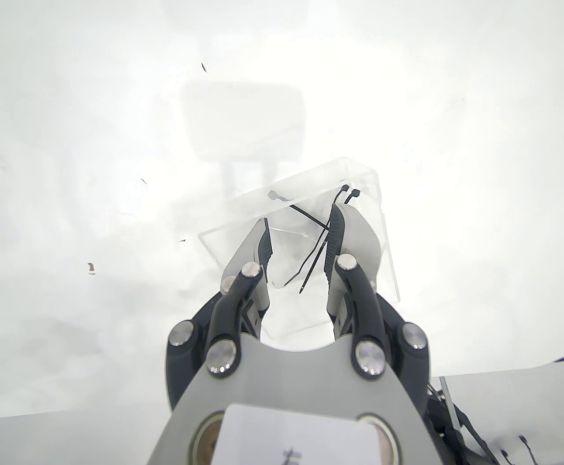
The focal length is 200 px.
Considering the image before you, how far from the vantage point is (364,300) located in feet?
0.23

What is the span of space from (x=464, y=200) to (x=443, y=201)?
0.02 metres

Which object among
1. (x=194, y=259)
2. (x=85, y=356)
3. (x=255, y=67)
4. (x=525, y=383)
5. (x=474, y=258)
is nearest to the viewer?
(x=255, y=67)

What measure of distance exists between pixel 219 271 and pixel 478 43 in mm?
223

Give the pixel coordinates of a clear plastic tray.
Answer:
[365, 176]

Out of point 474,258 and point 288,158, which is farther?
point 474,258

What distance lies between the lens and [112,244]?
0.15 metres

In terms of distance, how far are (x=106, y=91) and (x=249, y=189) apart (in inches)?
3.49

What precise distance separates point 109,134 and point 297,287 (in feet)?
0.56

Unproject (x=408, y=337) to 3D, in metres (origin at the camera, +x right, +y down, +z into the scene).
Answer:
(0.037, 0.040, 0.066)

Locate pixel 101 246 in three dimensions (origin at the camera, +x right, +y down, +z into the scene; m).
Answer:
(-0.147, 0.021, 0.146)

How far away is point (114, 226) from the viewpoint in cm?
14.0

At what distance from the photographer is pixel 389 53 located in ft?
0.35

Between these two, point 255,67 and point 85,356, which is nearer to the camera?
point 255,67

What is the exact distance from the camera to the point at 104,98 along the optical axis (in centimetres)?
10.6

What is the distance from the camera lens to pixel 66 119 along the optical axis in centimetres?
10.9

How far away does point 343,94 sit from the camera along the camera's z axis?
113 millimetres

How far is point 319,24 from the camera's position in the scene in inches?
3.88
